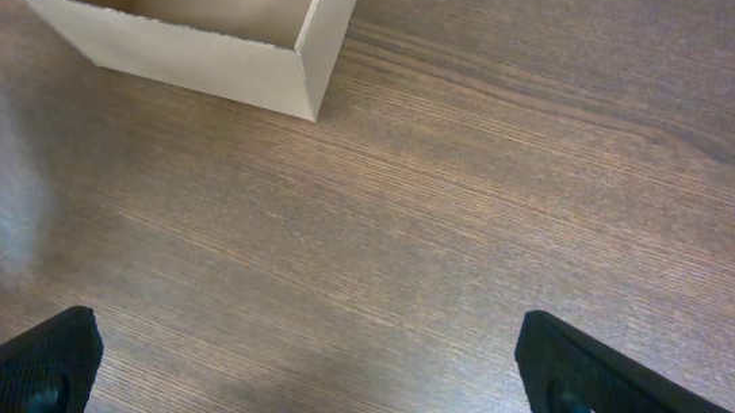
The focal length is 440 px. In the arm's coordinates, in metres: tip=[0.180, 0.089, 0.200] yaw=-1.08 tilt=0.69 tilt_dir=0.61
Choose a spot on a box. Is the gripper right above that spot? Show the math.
Box: at (203, 7)
Where the gripper would land: (342, 297)
Error right in the image ≈ -0.115 m
Error up in the image ≈ 0.233 m
Image right, in the arm's axes = (cos(yaw), sin(yaw)) = (cos(-1.08), sin(-1.08)) = (0.471, -0.882)
Image up, in the arm's axes = (-sin(yaw), cos(yaw)) = (0.882, 0.471)
Move = error right × image right + error up × image up = -0.115 × (0.471, -0.882) + 0.233 × (0.882, 0.471) = (0.151, 0.211) m
New position = tip + move = (0.180, 0.089) + (0.151, 0.211) = (0.331, 0.300) m
Length of the move = √(0.151² + 0.211²) = 0.259 m
Lined up (within 0.02 m)? 0.259 ≥ 0.02, so no
